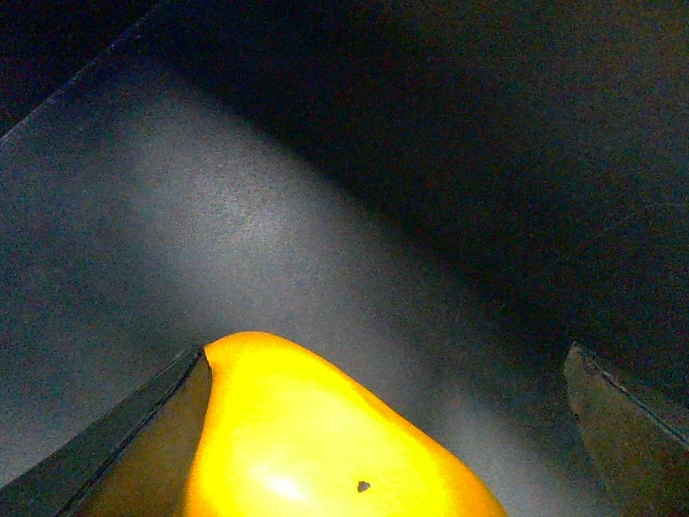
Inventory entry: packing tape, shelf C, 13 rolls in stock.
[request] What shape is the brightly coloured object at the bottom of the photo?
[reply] The part in view is smooth and rounded, with curved edges.
[request] how far away is the spot at pixel column 135, row 287 from the camera in this shot
(Unit: cm)
[reply] 14.0
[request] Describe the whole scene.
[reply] A glossy yellow-orange object with a small dark spot sits at the bottom of the view, partly cut off by the edge. Dark gripper fingers show at the lower left and lower right. Behind them is a dark grey surface with a soft patch of light, and the upper right is almost black.
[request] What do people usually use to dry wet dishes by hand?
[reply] A dish towel.
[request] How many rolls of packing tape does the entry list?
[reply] The entry lists 13 rolls of packing tape.
[request] Is it the case that the spot at pixel column 406, row 120 lies farther from the camera than the spot at pixel column 312, row 442? True or false?
[reply] True
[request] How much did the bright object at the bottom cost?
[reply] Can't tell from the photo.
